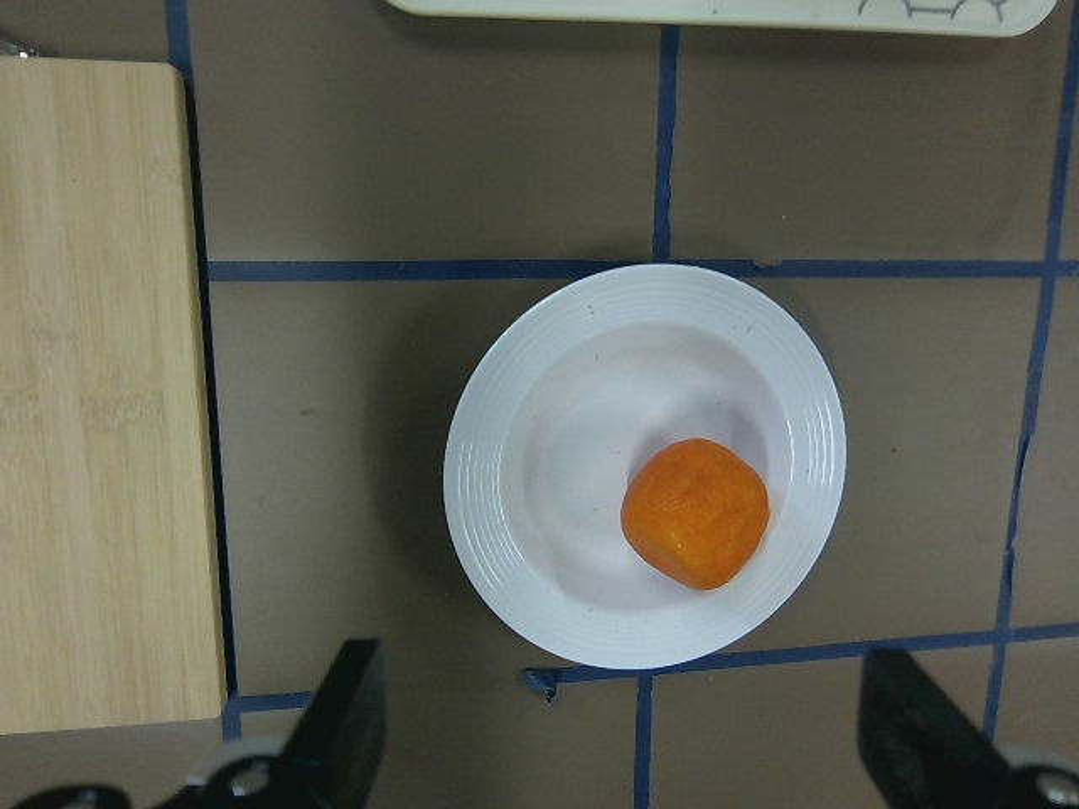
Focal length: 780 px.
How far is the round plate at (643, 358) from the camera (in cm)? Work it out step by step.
Real span ≈ 22.3 cm
Edges: (644, 265), (644, 666)
Span in the image = 666 - 265 = 401 px
Depth = focal length × real span / span in the image = 780 × 22.3 / 401 = 43.4 cm
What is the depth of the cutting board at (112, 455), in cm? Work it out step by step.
Real span ≈ 33.8 cm
Edges: (112, 63), (112, 723)
Span in the image = 723 - 63 = 660 px
Depth = focal length × real span / span in the image = 780 × 33.8 / 660 = 39.9 cm
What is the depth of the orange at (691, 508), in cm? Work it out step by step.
Real span ≈ 7.4 cm
Edges: (641, 468), (750, 556)
Span in the image = √((750 - 641)² + (556 - 468)²) = 140 px
Depth = focal length × real span / span in the image = 780 × 7.4 / 140 = 41.2 cm
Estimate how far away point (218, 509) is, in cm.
41.7
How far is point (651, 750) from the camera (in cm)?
48.9
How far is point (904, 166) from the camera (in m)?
0.448
